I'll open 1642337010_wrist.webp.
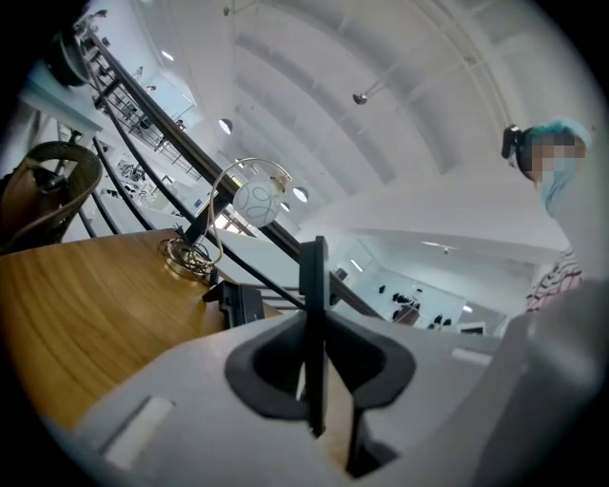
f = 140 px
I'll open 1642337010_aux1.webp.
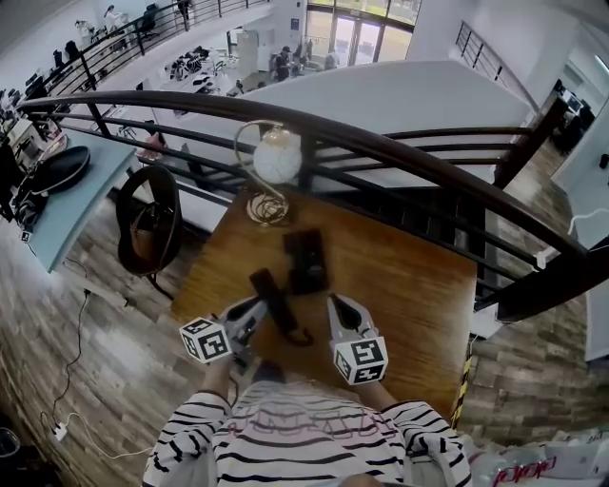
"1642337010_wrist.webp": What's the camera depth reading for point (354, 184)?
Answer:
14.3 ft
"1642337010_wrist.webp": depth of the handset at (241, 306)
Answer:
1.0 ft
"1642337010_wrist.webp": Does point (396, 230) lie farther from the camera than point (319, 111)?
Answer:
no
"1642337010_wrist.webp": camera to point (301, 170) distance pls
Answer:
17.9 ft
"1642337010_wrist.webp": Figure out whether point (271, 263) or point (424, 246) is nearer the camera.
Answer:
point (271, 263)
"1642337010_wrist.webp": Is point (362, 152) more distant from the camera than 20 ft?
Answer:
no
